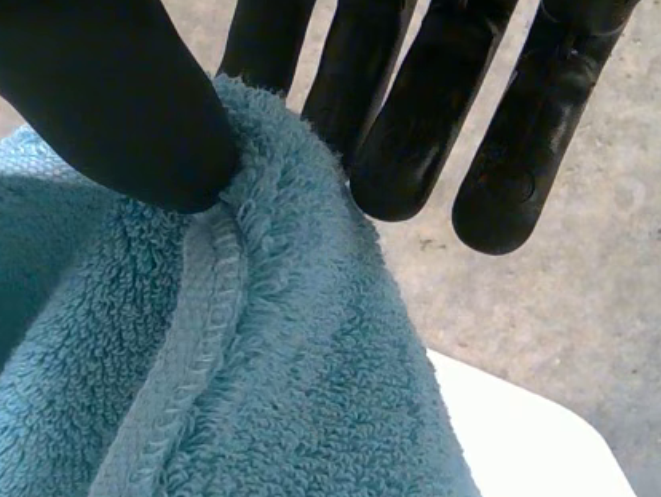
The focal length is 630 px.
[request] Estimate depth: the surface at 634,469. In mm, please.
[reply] That's 706mm.
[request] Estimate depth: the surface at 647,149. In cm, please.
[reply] Its depth is about 62.8cm.
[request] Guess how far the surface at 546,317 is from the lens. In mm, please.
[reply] I'd estimate 679mm.
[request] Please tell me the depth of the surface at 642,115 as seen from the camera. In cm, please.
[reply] I'd say 62.1cm.
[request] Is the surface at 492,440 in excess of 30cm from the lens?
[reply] yes
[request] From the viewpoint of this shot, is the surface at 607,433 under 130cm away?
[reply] yes
